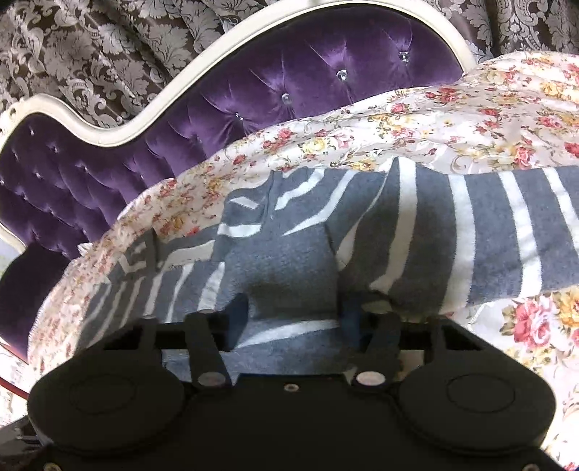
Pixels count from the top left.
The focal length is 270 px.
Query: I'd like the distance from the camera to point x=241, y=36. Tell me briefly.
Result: Looking through the camera, point x=241, y=36 is about 13.3 inches away.
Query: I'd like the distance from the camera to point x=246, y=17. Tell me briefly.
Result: Looking through the camera, point x=246, y=17 is about 12.8 inches away.
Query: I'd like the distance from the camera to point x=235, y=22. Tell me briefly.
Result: Looking through the camera, point x=235, y=22 is about 13.1 inches away.
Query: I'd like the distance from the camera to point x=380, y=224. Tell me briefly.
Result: Looking through the camera, point x=380, y=224 is about 6.5 inches away.
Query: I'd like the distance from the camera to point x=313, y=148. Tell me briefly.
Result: Looking through the camera, point x=313, y=148 is about 12.0 inches away.
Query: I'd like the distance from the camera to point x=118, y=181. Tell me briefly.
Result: Looking through the camera, point x=118, y=181 is about 21.2 inches away.
